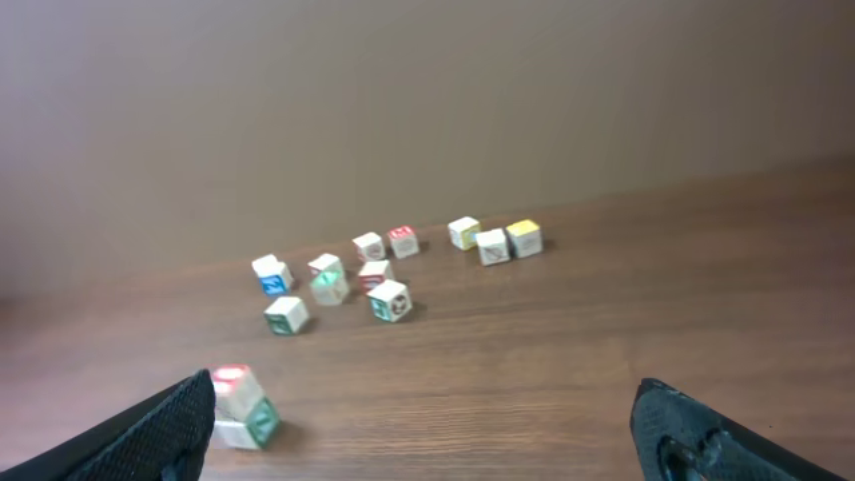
The yellow-faced cube: still ahead of the fingertips after they advance 86 centimetres in the direction they face? Reply YES or NO.

NO

how far to the tower from gripper tips in each direction
[centimeters] Roughly is fine.

14 centimetres left, 18 centimetres down, 17 centimetres forward

sideways offset the yellow-faced cube vs gripper
[centimeters] Roughly is fine.

11 centimetres right

